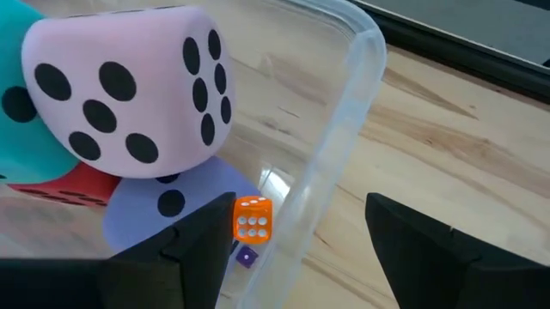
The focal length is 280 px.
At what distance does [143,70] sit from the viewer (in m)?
0.12

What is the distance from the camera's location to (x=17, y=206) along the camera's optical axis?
0.26m

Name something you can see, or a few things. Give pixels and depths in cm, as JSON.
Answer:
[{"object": "small orange die", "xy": [253, 217], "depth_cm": 9.8}]

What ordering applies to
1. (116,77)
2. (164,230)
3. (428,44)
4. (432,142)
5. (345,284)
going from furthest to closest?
(428,44), (432,142), (345,284), (116,77), (164,230)

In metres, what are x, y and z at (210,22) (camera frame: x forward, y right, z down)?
(0.150, -0.035, -0.071)

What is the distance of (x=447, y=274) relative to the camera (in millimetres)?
63

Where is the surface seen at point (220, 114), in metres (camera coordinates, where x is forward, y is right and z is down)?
(0.166, -0.033, -0.024)

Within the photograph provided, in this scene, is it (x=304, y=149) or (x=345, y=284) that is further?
(x=304, y=149)

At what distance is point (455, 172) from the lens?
254 millimetres

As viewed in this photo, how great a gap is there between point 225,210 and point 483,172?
0.26m

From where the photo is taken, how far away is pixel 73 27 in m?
0.12

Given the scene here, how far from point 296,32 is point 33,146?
0.876 feet

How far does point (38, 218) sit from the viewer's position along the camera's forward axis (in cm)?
25.5

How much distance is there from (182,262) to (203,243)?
0.01 metres

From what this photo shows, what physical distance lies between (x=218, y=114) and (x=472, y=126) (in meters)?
0.25

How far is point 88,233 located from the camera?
0.25 m

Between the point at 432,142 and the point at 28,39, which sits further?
the point at 432,142

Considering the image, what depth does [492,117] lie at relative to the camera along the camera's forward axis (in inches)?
10.69
